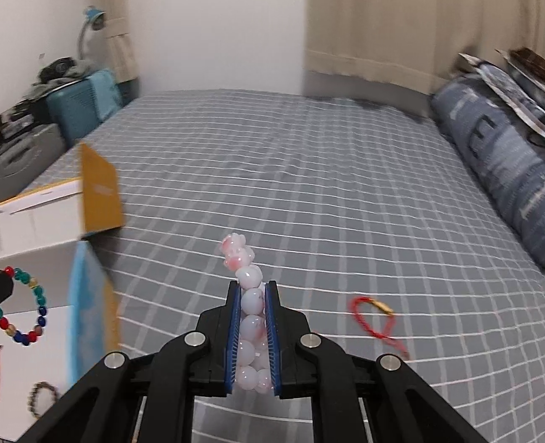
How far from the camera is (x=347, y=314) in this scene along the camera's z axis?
0.323 m

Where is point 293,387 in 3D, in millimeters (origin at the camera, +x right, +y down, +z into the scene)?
(6, 45, 60)

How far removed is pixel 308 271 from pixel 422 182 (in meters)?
0.481

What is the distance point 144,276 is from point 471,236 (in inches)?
26.05

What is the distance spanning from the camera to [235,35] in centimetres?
89.9

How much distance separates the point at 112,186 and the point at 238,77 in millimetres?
867

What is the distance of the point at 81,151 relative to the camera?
0.246 metres

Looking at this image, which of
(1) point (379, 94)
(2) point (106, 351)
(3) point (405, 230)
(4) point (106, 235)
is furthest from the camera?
(1) point (379, 94)

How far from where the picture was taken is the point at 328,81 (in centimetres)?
98.3

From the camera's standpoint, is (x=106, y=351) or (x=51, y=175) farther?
(x=51, y=175)

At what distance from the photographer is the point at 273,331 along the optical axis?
8.2cm

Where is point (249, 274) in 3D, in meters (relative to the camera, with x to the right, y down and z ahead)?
(-0.011, 0.025, 0.120)

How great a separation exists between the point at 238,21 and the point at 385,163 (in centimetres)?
83.9

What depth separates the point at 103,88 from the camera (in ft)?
2.862

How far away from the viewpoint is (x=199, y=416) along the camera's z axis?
212mm

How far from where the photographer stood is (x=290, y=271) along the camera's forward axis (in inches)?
15.17

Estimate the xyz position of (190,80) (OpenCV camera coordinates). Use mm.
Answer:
(-376, -674, 1057)

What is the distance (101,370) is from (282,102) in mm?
1069

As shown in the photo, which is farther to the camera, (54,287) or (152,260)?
(152,260)

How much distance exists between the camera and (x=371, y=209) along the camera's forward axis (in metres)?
0.532

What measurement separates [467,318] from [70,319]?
0.515 metres

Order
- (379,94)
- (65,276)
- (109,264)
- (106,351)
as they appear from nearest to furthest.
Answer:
(106,351)
(65,276)
(109,264)
(379,94)

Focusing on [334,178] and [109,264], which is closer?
[109,264]
